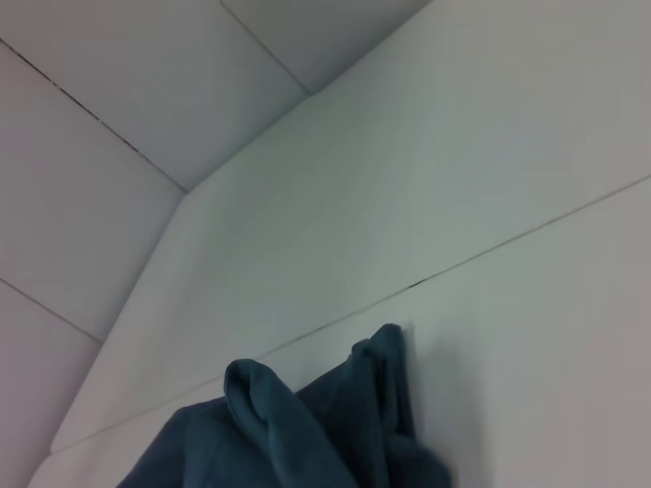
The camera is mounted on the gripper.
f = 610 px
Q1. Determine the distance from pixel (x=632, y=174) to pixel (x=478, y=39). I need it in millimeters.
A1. 348 millimeters.

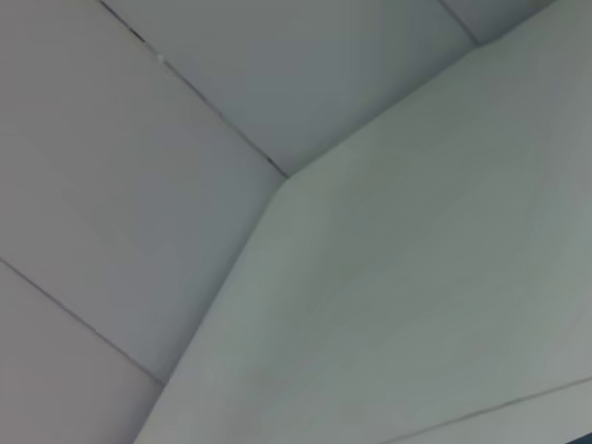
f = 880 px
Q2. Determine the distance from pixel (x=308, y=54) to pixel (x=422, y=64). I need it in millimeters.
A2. 140 millimeters.

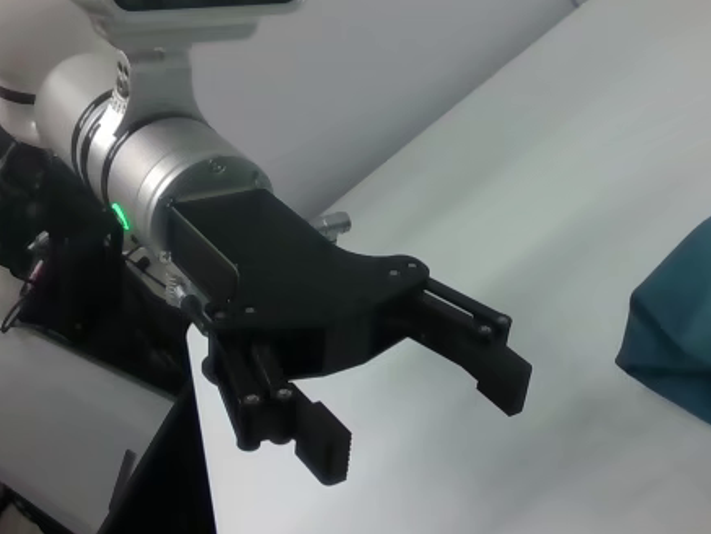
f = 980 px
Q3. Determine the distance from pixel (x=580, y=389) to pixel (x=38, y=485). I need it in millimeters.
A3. 1834 millimeters.

